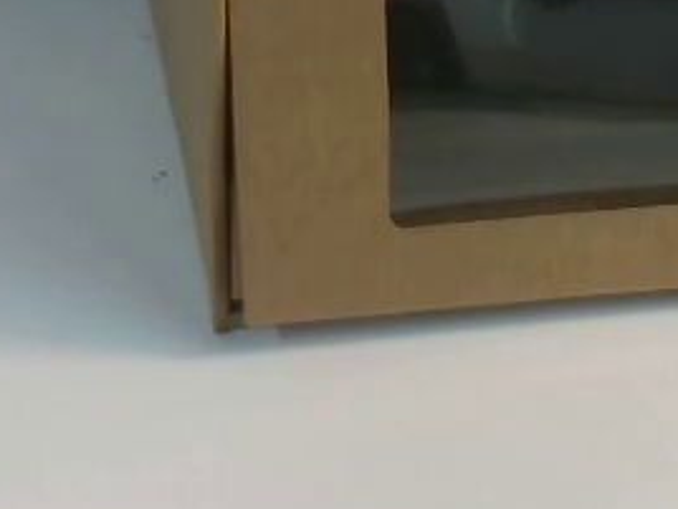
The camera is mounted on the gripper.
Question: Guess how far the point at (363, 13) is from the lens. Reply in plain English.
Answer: It's roughly 0.408 metres from the lens.

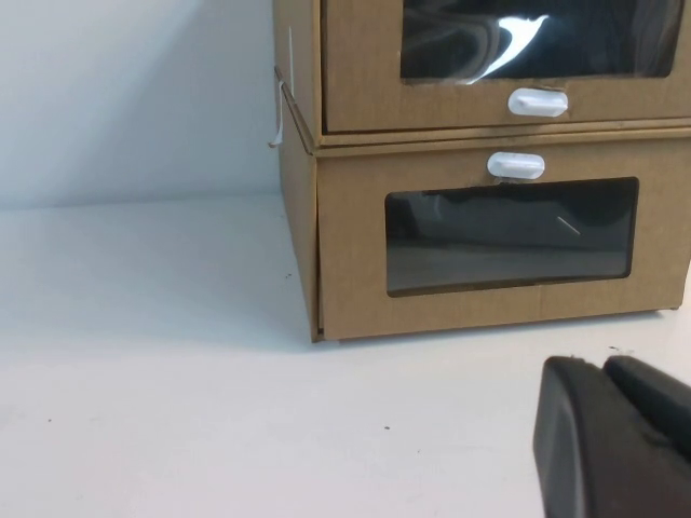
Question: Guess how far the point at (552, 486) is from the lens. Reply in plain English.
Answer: It's roughly 0.106 metres from the lens.

